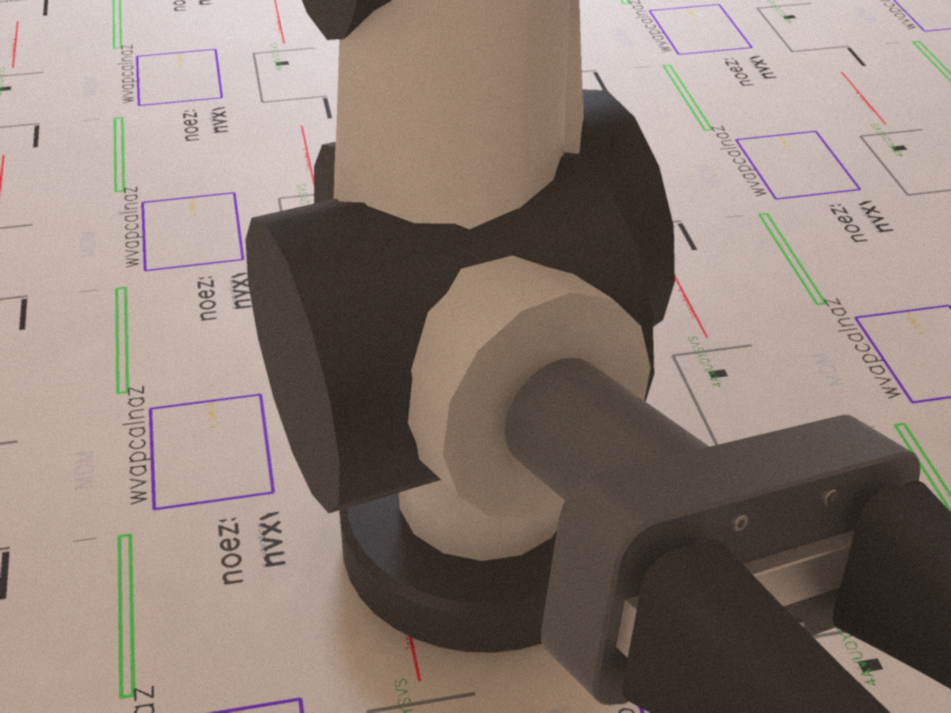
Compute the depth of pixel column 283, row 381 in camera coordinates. 20.2 inches.
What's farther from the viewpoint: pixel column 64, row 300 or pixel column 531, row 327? Pixel column 64, row 300.
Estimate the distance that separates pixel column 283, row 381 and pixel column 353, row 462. 2.8 inches.
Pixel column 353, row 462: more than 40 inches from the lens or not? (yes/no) No.
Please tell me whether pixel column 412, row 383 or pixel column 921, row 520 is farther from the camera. Pixel column 412, row 383.
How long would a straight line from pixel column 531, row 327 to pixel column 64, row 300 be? 19.6 inches.
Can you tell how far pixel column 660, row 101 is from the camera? 41.2 inches.
